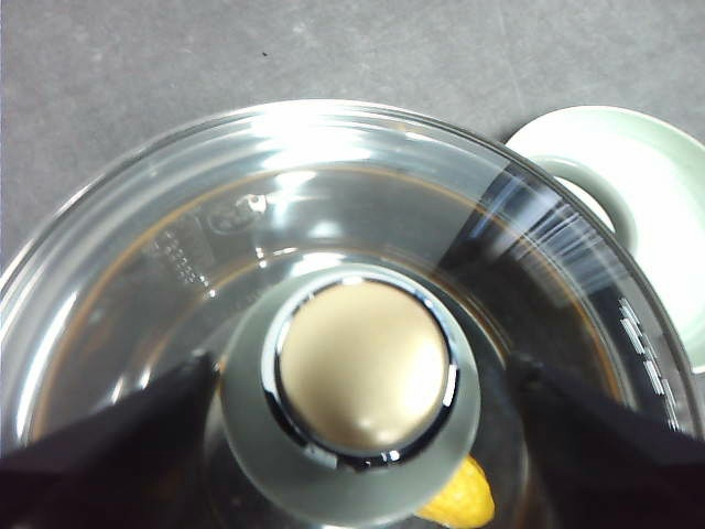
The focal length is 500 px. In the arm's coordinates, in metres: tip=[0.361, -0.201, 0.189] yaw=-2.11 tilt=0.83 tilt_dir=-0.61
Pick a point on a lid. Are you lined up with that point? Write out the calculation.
Lid: pixel (234, 219)
Where the gripper would land if lowered vertically: (360, 366)
Error right in the picture ≈ -0.050 m
Error up in the picture ≈ 0.080 m
Picture right, in the arm's axes = (cos(yaw), sin(yaw)) = (cos(-2.11), sin(-2.11)) = (-0.513, -0.858)
Picture up, in the arm's axes = (-sin(yaw), cos(yaw)) = (0.858, -0.513)
Move = error right × picture right + error up × picture up = -0.050 × (-0.513, -0.858) + 0.080 × (0.858, -0.513) = (0.094, 0.002) m
New position = tip + move = (0.361, -0.201) + (0.094, 0.002) = (0.455, -0.199) m
Distance to move = √(0.094² + 0.002²) = 0.094 m
Lined up (within 0.02 m)? 0.094 ≥ 0.02, so no
